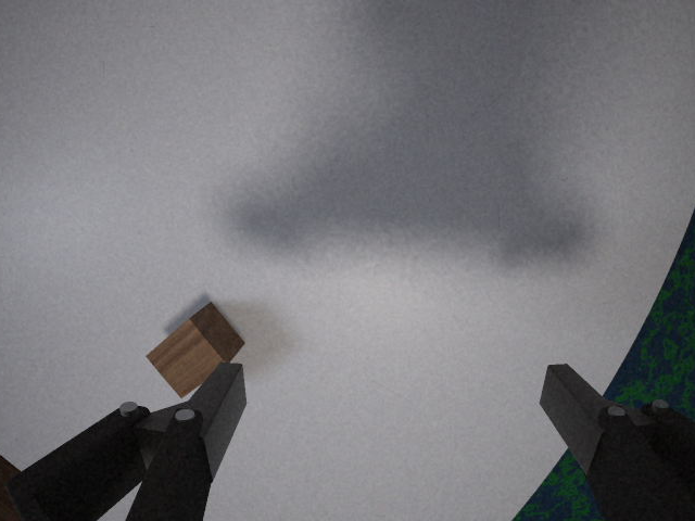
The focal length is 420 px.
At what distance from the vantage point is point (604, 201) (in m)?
0.19

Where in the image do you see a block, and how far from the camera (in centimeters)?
(196,350), 20.3 centimeters

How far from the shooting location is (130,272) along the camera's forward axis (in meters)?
0.23

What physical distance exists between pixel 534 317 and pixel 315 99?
0.524 ft

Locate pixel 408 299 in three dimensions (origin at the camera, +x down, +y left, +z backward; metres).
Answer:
(0.020, -0.031, -0.214)

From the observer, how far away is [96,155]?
0.22 meters

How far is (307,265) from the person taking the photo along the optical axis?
8.51 inches

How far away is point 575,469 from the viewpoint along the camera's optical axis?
39.86 inches

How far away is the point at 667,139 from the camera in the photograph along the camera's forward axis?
0.18m

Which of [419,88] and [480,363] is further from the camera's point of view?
[480,363]

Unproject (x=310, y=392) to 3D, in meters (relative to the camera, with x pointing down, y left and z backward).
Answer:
(0.075, 0.021, -0.232)

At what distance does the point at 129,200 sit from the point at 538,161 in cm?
22.1

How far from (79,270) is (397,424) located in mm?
218

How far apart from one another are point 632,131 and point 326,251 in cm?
17.6

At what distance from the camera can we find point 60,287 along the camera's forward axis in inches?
9.37

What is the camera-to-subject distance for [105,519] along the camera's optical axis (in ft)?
0.94
